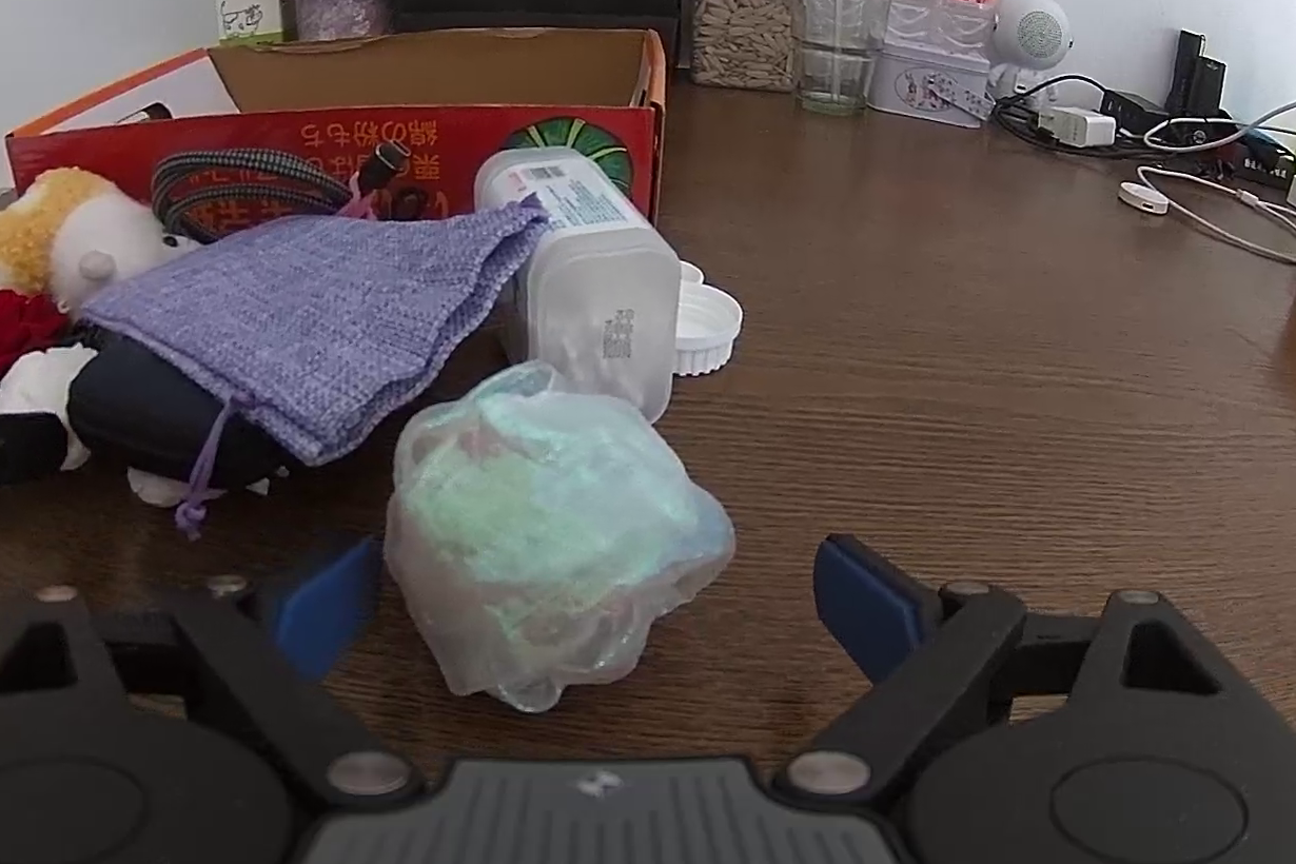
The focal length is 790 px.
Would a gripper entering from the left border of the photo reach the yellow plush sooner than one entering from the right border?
Yes.
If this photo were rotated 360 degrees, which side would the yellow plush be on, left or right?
Left.
